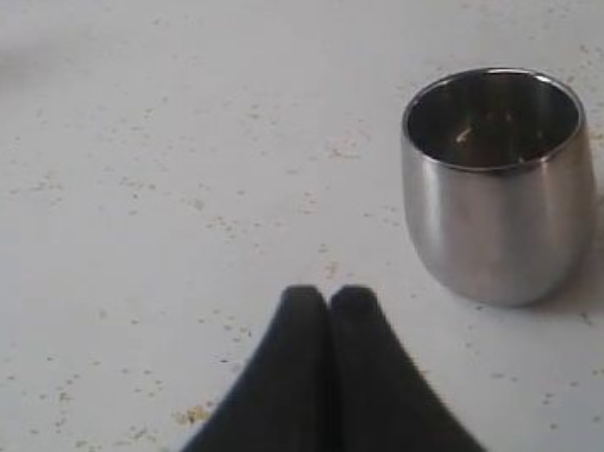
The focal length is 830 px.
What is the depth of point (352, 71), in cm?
49.5
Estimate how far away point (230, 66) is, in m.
0.531
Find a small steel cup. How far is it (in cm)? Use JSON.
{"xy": [496, 183], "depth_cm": 28.2}
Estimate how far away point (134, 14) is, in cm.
63.3
